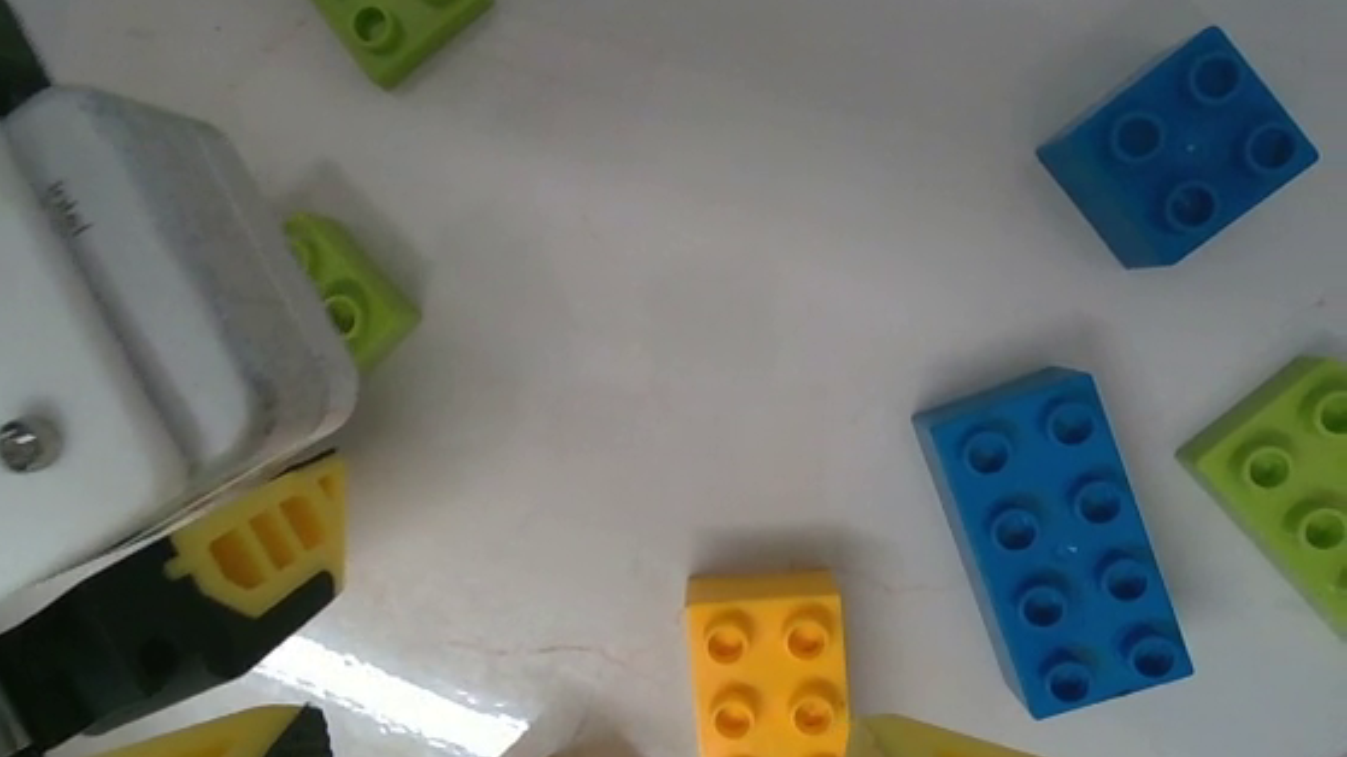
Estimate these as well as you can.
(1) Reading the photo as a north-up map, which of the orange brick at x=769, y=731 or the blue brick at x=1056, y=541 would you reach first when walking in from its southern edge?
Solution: the orange brick
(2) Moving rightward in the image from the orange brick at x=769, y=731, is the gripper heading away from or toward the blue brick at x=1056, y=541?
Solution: toward
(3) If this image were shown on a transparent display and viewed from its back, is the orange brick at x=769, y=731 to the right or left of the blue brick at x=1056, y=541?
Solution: right
